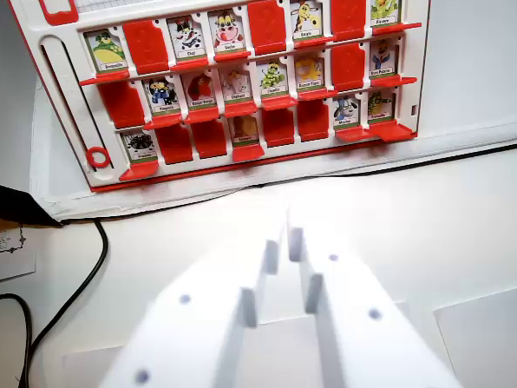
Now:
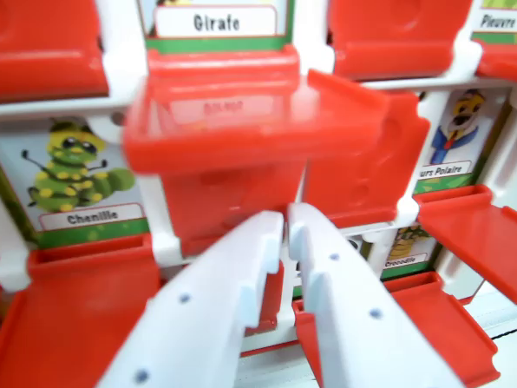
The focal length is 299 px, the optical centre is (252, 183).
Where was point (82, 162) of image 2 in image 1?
[273, 72]
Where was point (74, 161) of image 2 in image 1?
[272, 72]
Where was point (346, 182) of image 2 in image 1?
[343, 71]
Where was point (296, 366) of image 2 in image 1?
[339, 164]
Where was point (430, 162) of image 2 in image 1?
[375, 68]
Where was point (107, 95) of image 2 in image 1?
[284, 50]
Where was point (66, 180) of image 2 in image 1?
[269, 78]
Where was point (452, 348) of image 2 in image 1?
[393, 133]
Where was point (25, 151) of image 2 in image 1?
[262, 70]
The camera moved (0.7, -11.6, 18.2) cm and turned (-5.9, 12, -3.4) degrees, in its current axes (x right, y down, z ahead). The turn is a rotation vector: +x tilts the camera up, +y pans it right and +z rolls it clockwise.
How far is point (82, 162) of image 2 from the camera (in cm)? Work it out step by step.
In image 1: (273, 72)
Lens distortion: small
Corrected for the turn = (273, 72) rotated by (5.9, -12, 3.4) degrees = (217, 34)
Parallax in x = 217 - 82 = 135 px
Pixels from centre = 217 - 252 = -35 px
Depth = (focal length * move right - pixels from centre * move ahead) / parallax = (299 * 0.7 - (-35) * 18.2) / 135 = (209.3 - (-637)) / 135 = 846.3 / 135 = 6.3 cm
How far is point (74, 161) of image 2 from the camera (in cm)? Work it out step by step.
In image 1: (272, 72)
Lens distortion: small
Corrected for the turn = (272, 72) rotated by (5.9, -12, 3.4) degrees = (216, 34)
Parallax in x = 216 - 74 = 142 px
Pixels from centre = 216 - 252 = -36 px
Depth = (focal length * move right - pixels from centre * move ahead) / parallax = (299 * 0.7 - (-36) * 18.2) / 142 = (209.3 - (-655.2)) / 142 = 864.5 / 142 = 6.1 cm
